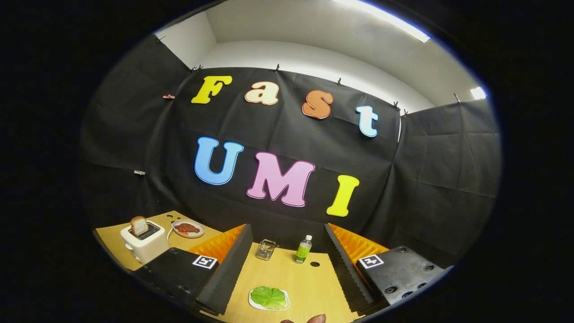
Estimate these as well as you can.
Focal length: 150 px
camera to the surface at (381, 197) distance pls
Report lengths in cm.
about 85.0 centimetres
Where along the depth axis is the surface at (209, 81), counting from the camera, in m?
about 0.850 metres
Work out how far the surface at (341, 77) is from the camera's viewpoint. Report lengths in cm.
about 95.6 centimetres
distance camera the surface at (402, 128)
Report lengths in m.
about 0.887 metres
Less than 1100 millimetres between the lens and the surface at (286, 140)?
yes
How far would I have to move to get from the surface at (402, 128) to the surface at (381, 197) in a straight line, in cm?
about 64.8 centimetres
